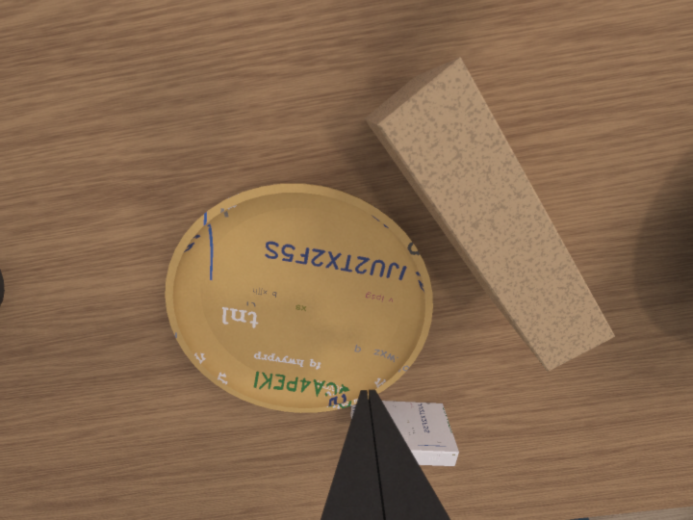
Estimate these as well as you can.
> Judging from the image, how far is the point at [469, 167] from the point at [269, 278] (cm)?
approximately 13.7 centimeters
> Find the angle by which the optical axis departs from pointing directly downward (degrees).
approximately 24 deg
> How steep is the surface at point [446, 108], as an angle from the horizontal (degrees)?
approximately 0 deg
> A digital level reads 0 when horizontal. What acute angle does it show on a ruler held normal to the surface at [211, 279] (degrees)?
approximately 90 deg
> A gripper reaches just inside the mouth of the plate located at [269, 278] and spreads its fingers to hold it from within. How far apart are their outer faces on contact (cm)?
approximately 15.2 centimeters
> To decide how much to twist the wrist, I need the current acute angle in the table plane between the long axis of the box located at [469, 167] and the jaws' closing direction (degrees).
approximately 53 deg
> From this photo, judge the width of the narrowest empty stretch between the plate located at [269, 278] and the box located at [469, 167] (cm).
approximately 1.7 centimeters
